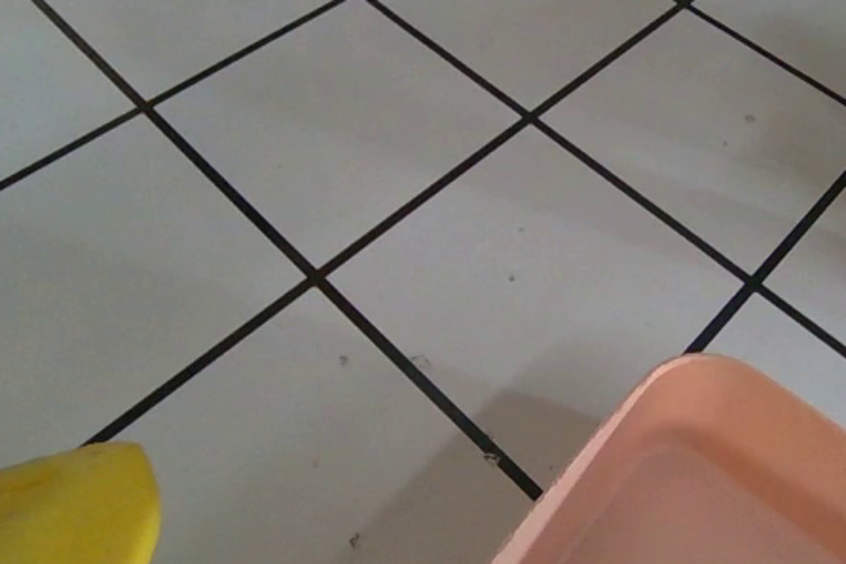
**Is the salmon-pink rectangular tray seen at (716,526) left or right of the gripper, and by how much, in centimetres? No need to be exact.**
5 centimetres to the right to line up with the salmon-pink rectangular tray seen at (716,526).

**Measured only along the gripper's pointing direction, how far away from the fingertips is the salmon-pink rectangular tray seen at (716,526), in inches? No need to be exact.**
3 inches more.

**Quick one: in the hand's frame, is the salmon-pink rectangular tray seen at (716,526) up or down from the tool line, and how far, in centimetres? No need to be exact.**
The up/down offset of the salmon-pink rectangular tray seen at (716,526) from the tool axis, in the tool frame, is 9 centimetres down.

